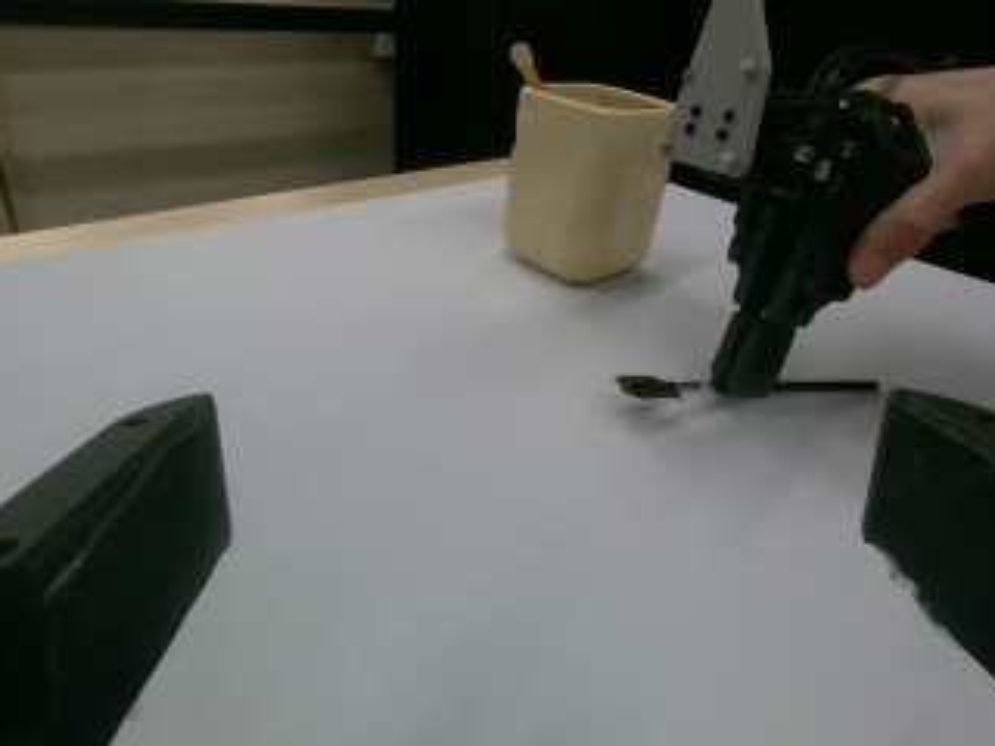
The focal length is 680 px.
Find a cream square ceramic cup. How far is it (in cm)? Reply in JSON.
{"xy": [592, 166], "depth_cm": 39.2}
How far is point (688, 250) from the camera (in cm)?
52.0
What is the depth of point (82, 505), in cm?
6.6
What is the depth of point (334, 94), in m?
1.737
